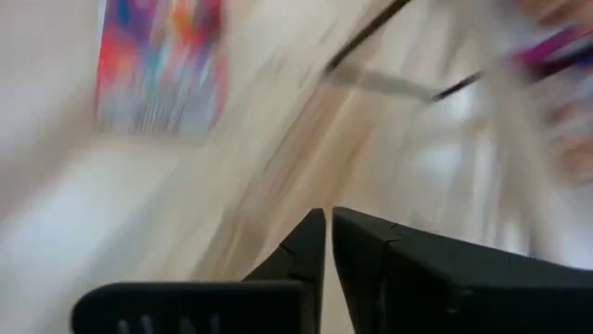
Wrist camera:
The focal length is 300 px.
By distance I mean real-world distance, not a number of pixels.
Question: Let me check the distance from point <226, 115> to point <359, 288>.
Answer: roughly 203 millimetres

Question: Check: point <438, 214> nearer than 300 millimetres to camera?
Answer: no

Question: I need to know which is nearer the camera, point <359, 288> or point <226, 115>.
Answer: point <359, 288>

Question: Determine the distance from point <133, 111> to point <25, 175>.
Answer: roughly 70 millimetres

